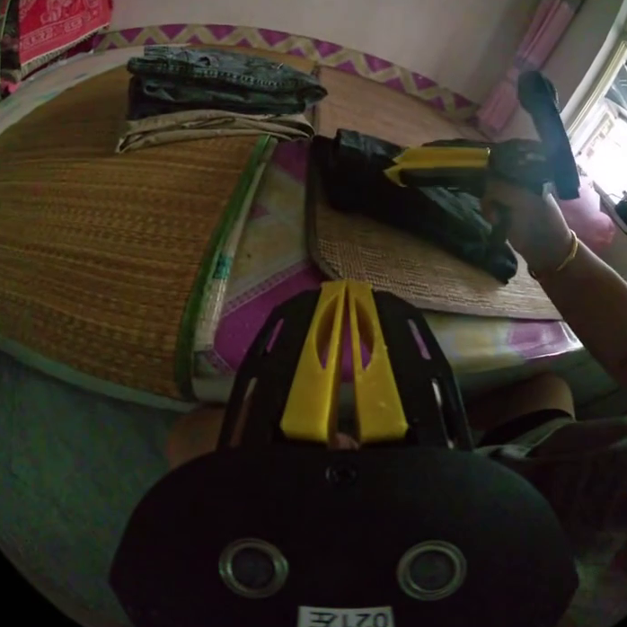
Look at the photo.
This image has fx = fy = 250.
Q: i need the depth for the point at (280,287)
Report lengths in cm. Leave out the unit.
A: 28.3
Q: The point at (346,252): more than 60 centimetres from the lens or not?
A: No
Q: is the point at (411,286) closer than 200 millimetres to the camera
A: No
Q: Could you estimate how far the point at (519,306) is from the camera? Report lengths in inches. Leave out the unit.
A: 14.2
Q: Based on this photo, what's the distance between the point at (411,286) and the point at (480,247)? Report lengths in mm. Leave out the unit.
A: 170
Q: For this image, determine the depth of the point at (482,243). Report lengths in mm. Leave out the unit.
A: 350
